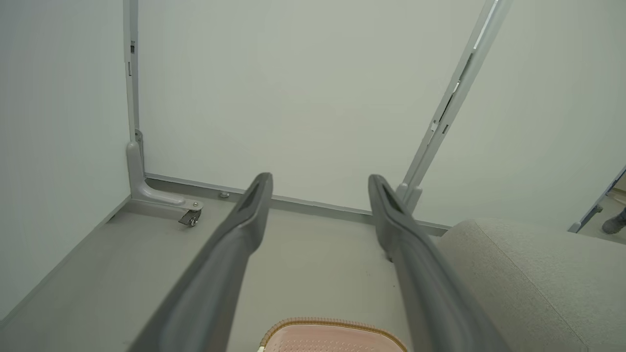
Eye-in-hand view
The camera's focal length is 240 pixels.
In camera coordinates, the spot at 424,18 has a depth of 0.69m.
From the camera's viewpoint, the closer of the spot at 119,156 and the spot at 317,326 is the spot at 317,326.
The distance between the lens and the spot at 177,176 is 0.85m.
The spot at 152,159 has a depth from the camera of 0.81m.
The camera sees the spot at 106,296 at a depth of 0.53m.
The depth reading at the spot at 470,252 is 0.57m.
